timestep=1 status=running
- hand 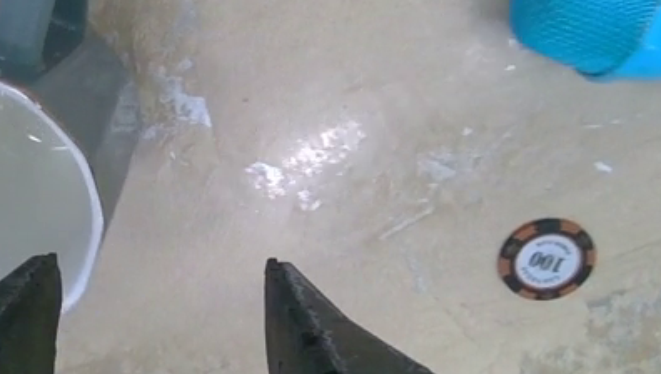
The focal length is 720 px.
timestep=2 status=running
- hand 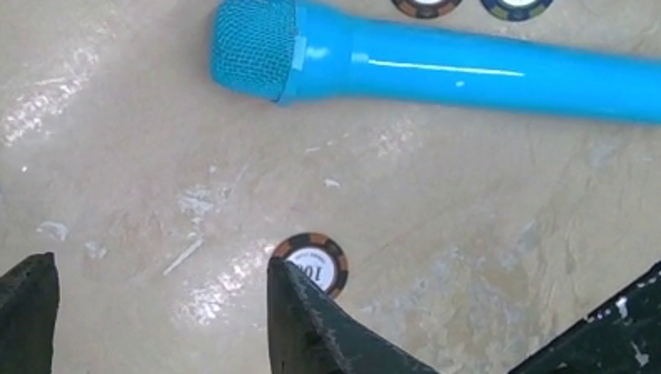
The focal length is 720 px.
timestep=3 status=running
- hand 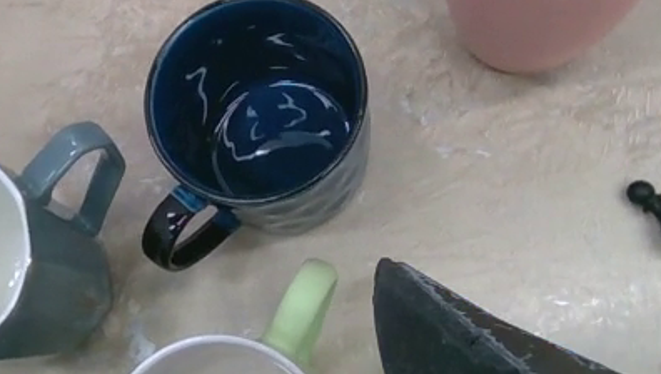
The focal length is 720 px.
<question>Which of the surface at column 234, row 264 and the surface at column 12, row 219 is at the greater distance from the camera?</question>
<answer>surface at column 234, row 264</answer>
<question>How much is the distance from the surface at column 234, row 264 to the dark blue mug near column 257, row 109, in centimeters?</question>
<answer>7.8</answer>
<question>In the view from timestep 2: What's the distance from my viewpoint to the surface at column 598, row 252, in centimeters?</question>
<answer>39.7</answer>
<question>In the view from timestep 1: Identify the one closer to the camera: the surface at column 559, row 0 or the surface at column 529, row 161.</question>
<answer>surface at column 559, row 0</answer>
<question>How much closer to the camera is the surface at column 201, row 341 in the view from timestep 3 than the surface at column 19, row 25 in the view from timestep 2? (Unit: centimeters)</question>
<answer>6.6</answer>
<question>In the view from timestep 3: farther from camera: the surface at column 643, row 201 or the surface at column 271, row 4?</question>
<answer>surface at column 643, row 201</answer>
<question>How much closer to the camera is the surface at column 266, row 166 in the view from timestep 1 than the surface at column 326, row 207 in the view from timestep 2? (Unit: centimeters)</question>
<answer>5.6</answer>
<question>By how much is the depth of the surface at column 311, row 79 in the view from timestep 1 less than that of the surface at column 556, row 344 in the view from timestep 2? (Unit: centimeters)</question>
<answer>11.4</answer>
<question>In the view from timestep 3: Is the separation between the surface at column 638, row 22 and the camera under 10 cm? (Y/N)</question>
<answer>N</answer>
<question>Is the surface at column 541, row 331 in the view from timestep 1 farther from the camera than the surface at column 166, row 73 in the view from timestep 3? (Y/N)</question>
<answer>Y</answer>
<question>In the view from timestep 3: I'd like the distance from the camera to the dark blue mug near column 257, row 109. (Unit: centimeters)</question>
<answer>36.1</answer>
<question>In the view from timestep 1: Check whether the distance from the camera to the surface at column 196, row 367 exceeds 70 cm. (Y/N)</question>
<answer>N</answer>
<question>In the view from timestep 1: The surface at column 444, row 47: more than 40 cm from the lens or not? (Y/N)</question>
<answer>N</answer>
